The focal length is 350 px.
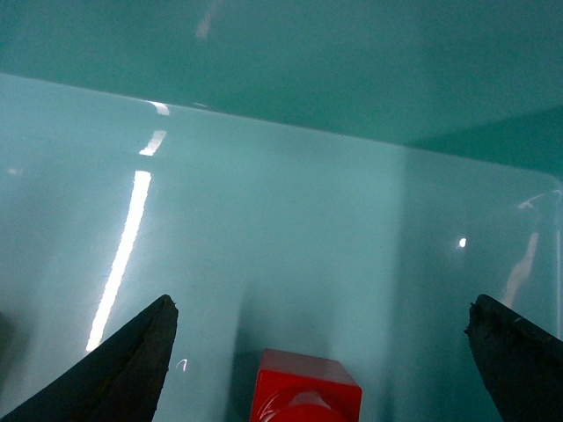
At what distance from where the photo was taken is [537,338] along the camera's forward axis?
0.079 metres

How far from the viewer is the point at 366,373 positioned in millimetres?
135

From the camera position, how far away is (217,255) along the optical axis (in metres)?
0.142

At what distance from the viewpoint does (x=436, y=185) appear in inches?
5.93

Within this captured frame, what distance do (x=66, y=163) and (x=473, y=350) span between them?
0.541ft

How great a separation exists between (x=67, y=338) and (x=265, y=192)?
9.5 cm

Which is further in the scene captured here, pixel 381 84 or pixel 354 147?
pixel 354 147

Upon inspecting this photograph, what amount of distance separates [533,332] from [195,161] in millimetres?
128

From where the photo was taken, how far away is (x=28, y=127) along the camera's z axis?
5.97 inches

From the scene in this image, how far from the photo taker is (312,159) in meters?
0.151

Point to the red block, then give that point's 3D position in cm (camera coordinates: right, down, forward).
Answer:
[305, 387], at (0.5, 4.7, 10.0)

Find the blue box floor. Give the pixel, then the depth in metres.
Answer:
(264, 220), 0.146 metres

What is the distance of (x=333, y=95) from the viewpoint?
12.7cm

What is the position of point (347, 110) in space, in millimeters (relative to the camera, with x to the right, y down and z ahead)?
(23, -42, 134)

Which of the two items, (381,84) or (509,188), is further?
(509,188)

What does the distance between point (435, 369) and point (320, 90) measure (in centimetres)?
11.4

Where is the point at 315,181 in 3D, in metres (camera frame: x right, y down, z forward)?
(0.012, -0.016, 0.149)

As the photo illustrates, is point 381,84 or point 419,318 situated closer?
point 381,84

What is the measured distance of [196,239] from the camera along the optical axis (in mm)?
144
